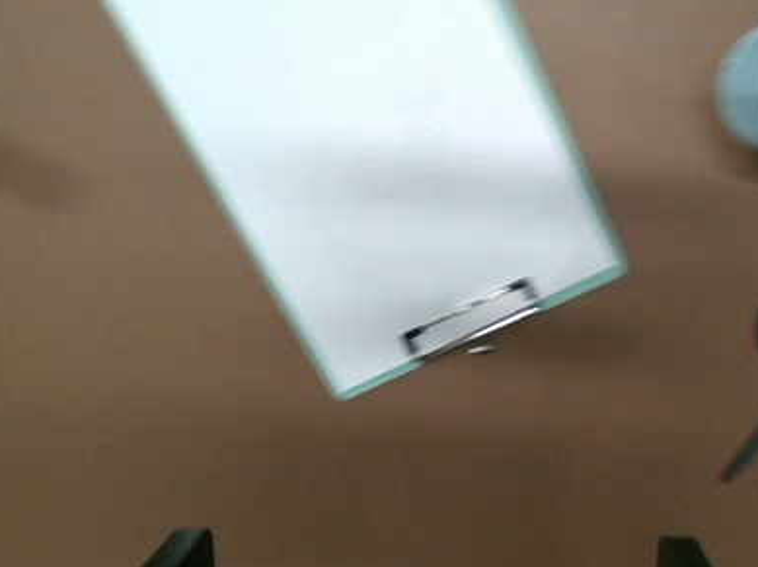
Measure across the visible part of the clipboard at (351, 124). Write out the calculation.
Actual span: about 22.7 cm
Edge pixels: (215, 193), (527, 37)
Apparent span = sqrt((527 - 215)^2 + (193 - 37)^2) = 349 px
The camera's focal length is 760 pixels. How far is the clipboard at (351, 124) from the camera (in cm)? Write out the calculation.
Distance = focal length * actual span / apparent span = 760 * 22.7 / 349 = 49.4 cm
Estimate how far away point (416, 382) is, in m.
0.534
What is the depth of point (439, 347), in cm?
52.1
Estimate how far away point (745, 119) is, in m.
0.439
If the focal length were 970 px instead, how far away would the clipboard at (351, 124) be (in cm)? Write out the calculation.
Distance = focal length * actual span / apparent span = 970 * 22.7 / 349 = 63.1 cm
